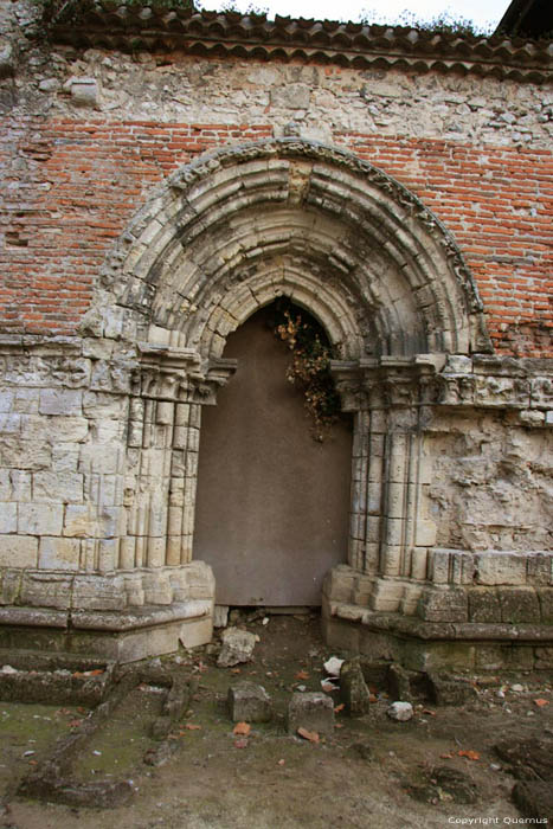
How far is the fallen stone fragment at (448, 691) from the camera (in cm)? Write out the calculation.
Edge pixels: (429, 689), (476, 691)
Real span ≈ 38.1 cm
Span in pixels = √((476 - 429)² + (691 - 689)²) = 47 px
Focal length ≈ 620 px
Depth = focal length · real span / span in pixels = 620 · 38.1 / 47 = 502.6 cm
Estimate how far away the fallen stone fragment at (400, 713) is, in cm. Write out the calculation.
Edge pixels: (386, 711), (414, 711)
Real span ≈ 20.7 cm
Span in pixels = 414 - 386 = 28 px
Depth = focal length · real span / span in pixels = 620 · 20.7 / 28 = 458.4 cm
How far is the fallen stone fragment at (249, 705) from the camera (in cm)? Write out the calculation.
Edge pixels: (227, 703), (272, 703)
Real span ≈ 33.1 cm
Span in pixels = 272 - 227 = 45 px
Depth = focal length · real span / span in pixels = 620 · 33.1 / 45 = 456.0 cm
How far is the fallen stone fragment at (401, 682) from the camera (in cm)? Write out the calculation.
Edge pixels: (395, 664), (401, 701)
Real span ≈ 30.8 cm
Span in pixels = √((401 - 395)² + (701 - 664)²) = 37 px
Depth = focal length · real span / span in pixels = 620 · 30.8 / 37 = 516.1 cm
